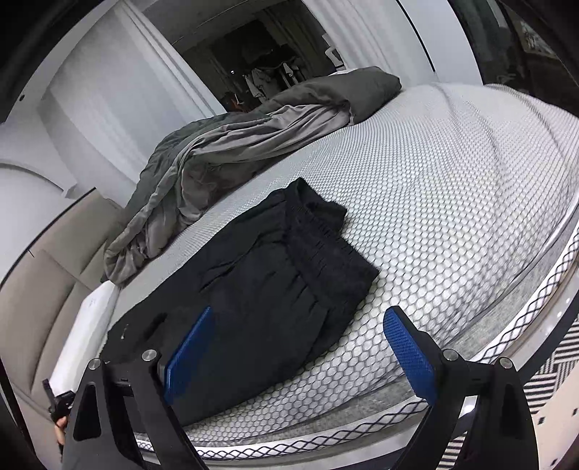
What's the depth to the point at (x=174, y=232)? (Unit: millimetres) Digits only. 860
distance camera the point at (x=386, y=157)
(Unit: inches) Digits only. 14.9
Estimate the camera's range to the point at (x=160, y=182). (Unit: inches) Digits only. 27.7
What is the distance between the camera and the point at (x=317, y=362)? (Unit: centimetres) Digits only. 18.0
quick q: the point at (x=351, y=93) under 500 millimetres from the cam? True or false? false
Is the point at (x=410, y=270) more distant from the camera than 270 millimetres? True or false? false
